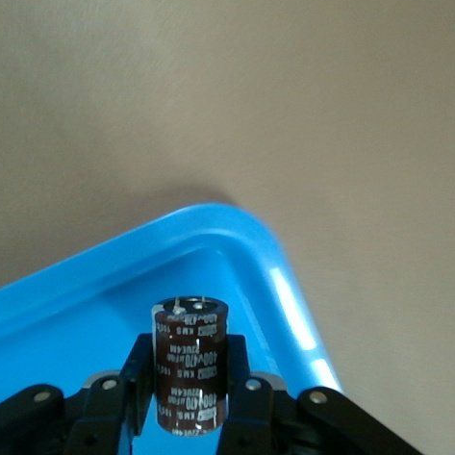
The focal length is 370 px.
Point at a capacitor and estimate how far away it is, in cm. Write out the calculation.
Location: (188, 364)
Endpoints: (189, 296), (189, 436)
Span in pixels = 436 - 296 = 140 px
Actual span: about 5.1 cm
Distance from the camera = focal length * actual span / span in pixels = 370 * 5.1 / 140 = 13.5 cm
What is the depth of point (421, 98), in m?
0.198
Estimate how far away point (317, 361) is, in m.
0.175
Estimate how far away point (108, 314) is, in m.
0.193
